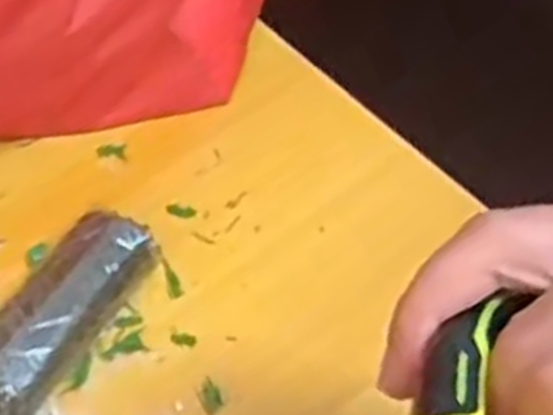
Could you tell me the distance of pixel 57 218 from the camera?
459 millimetres

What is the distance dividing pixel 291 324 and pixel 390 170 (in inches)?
3.63

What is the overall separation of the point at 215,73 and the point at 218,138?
32 millimetres

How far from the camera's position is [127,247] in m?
0.427

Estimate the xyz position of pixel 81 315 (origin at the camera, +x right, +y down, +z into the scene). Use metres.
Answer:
(-0.076, 0.042, 0.411)

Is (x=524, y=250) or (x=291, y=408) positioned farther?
(x=291, y=408)

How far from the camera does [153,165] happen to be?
483 millimetres

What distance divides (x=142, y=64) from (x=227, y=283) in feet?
0.350

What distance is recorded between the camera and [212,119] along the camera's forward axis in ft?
1.643

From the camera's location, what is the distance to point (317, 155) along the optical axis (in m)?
0.492

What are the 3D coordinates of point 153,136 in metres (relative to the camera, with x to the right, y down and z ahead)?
(-0.057, -0.033, 0.493)

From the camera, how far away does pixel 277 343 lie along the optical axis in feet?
1.433

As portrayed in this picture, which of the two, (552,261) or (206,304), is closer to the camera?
(552,261)

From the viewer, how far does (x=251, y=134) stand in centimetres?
49.7

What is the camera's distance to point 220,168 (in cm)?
48.5

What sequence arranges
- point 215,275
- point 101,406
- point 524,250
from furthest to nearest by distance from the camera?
point 215,275 → point 101,406 → point 524,250

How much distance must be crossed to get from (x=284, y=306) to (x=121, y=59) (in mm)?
130

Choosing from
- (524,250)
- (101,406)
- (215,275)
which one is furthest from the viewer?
(215,275)

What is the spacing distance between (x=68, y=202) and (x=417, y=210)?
0.154m

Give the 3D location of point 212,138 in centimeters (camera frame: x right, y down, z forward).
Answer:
(-3.0, -3.2, 49.4)

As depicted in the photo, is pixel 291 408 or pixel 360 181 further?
pixel 360 181

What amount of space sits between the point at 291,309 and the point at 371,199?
0.067 m

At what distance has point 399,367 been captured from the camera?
255 mm
